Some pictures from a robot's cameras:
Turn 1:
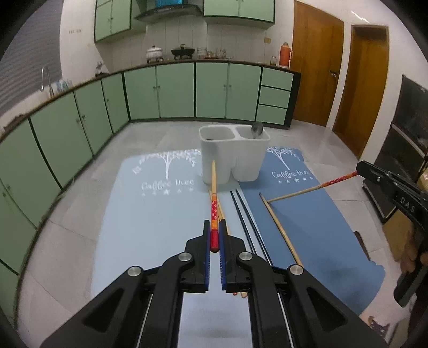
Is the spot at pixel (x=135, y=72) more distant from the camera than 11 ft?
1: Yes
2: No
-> 2
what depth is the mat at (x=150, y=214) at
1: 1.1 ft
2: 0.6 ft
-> 1
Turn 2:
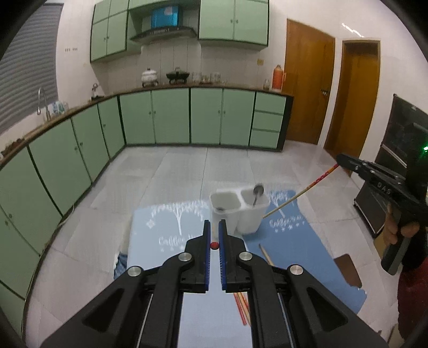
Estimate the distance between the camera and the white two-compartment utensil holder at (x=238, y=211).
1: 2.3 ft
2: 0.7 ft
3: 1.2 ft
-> 3
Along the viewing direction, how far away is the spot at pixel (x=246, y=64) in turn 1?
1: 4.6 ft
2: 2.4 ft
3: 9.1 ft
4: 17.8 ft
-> 1
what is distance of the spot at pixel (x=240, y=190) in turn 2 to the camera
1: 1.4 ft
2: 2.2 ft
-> 1
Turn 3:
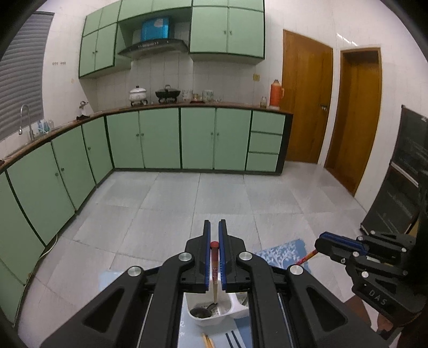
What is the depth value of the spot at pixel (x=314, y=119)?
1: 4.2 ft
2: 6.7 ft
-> 2
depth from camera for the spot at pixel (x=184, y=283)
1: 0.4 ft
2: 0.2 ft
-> 2
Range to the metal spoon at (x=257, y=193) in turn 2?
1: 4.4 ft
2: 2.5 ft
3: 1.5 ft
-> 3
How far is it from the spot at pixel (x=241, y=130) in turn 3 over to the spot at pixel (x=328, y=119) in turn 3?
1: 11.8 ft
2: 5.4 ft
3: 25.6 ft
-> 2
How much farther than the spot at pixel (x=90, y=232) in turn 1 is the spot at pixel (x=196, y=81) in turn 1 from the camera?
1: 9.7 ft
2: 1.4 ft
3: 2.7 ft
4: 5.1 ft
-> 3
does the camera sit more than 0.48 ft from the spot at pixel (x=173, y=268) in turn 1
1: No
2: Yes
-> 1
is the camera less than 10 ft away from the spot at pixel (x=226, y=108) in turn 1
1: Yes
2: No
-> 1
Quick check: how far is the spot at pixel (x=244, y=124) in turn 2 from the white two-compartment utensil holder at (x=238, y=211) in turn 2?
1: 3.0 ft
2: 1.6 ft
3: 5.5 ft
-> 3
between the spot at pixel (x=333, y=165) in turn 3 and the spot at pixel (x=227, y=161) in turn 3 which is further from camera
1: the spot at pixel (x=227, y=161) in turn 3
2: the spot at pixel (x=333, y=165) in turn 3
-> 2
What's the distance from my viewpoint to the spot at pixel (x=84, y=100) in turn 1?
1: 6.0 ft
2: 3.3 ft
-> 2
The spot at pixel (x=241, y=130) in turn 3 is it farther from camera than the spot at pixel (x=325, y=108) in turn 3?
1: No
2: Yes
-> 1
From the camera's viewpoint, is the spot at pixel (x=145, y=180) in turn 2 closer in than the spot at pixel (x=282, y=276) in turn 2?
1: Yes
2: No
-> 2
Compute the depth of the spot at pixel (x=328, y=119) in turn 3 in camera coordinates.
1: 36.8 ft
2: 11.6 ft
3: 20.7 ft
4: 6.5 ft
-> 4
